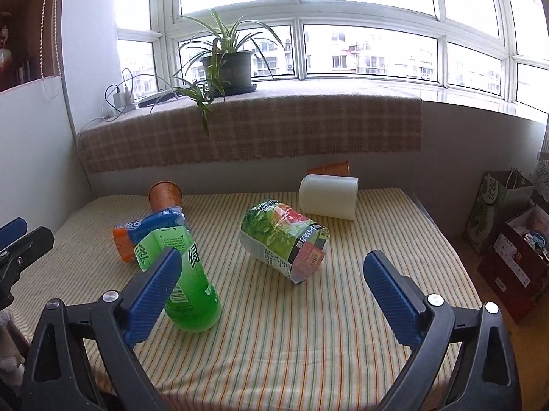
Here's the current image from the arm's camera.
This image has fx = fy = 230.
Of the bright green tea cup located at [186, 283] and the white cup located at [328, 196], the one nearer the lens is the bright green tea cup.
Judging from the image, the green-and-red printed cup located at [284, 241] is about 5 inches long.
The green-and-red printed cup located at [284, 241] has a width of 3 inches.
The z-distance from the camera to the green-and-red printed cup located at [284, 241] is 10 inches.
From the image, the width of the white cup located at [328, 196] is estimated at 3 inches.
